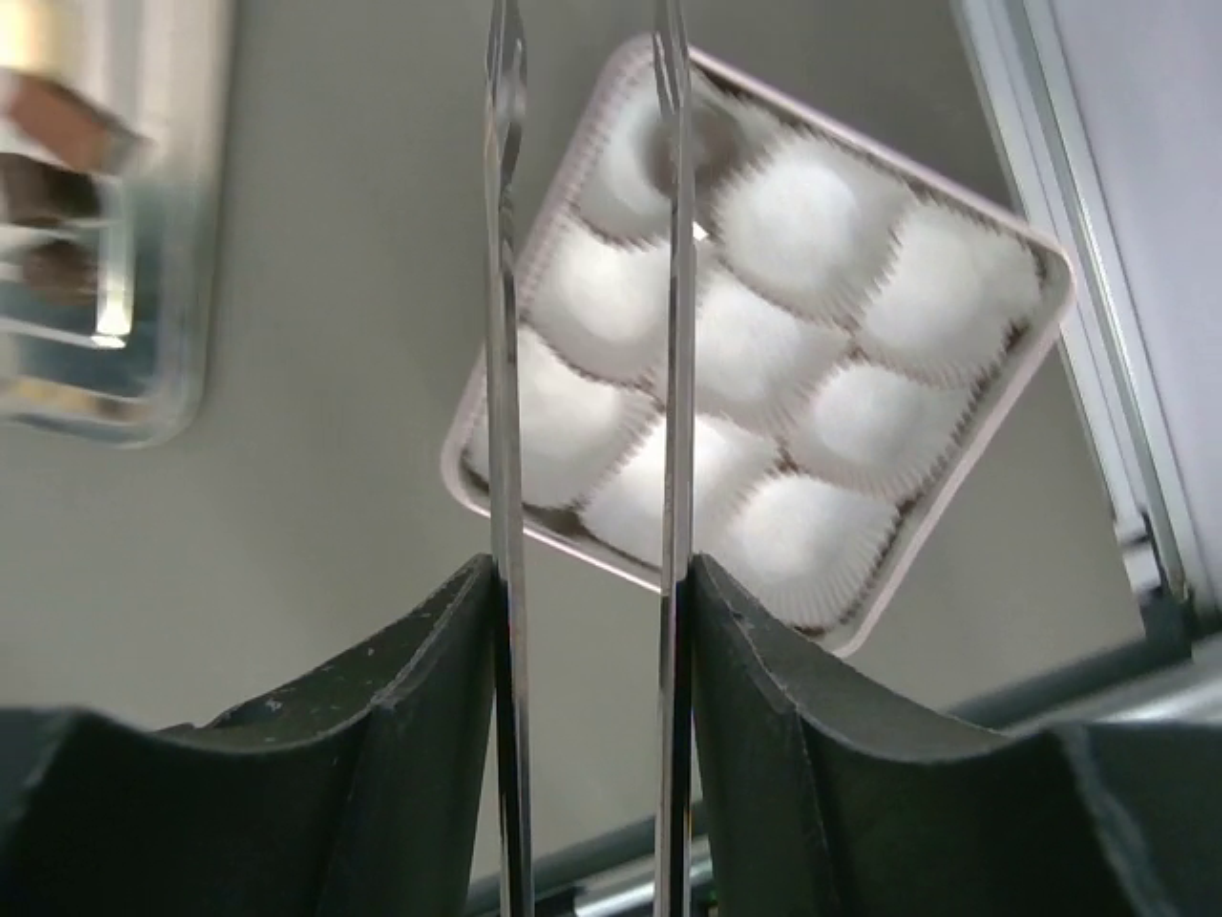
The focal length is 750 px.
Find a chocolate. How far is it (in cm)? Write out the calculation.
Position in the image: (48, 195)
Edges: (50, 165), (50, 226)
Span in the image = 226 - 165 = 61 px
Physical span: about 2.4 cm
Depth = focal length * physical span / span in the image = 750 * 2.4 / 61 = 29.5 cm
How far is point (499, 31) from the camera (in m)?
0.293
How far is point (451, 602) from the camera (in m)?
0.111
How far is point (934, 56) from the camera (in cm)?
29.4
